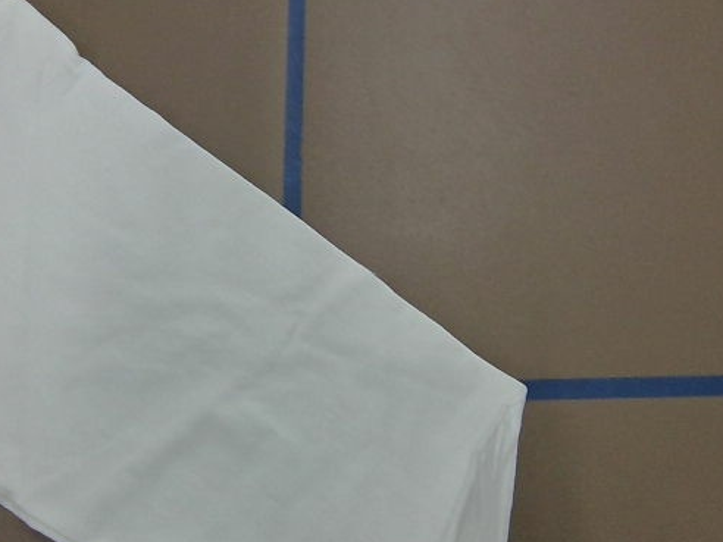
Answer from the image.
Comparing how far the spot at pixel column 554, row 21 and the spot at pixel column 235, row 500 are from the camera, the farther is the spot at pixel column 554, row 21.
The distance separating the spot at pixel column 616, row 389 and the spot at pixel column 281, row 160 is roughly 8.2 inches.
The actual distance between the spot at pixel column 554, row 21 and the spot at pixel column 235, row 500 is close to 12.5 inches.
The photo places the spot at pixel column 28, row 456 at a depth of 12.5 inches.
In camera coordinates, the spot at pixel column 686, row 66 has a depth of 15.3 inches.
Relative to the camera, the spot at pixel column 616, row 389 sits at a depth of 12.9 inches.
